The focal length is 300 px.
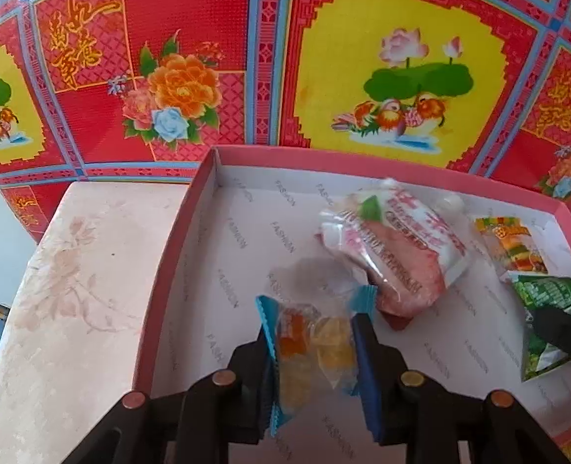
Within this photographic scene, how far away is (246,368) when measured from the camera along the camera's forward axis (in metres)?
0.083

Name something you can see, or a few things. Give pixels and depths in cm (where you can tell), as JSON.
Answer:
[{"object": "pink box", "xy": [169, 281], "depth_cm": 12.5}, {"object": "pale stool", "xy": [81, 281], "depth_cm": 14.3}, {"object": "clear candy pack", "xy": [314, 345]}]

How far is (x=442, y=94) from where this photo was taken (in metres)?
0.135

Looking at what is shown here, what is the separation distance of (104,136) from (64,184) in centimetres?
7.7

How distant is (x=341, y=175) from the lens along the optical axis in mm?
181

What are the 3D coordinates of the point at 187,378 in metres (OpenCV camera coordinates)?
(-0.045, 0.065, 0.119)

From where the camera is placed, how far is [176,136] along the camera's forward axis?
0.170m

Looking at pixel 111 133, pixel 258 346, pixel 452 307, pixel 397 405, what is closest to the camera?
pixel 397 405

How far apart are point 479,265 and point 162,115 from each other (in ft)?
0.714

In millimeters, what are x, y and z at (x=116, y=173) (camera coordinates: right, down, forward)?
(-126, -43, 194)

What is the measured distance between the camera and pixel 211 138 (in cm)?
17.1

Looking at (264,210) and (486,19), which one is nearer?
(486,19)

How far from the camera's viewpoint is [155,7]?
10.6 centimetres

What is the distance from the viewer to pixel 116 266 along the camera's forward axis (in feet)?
0.502

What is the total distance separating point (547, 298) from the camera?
11.2 centimetres

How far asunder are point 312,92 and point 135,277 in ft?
0.449

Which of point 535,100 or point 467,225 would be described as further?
point 467,225

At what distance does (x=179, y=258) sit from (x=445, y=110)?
16.1 centimetres
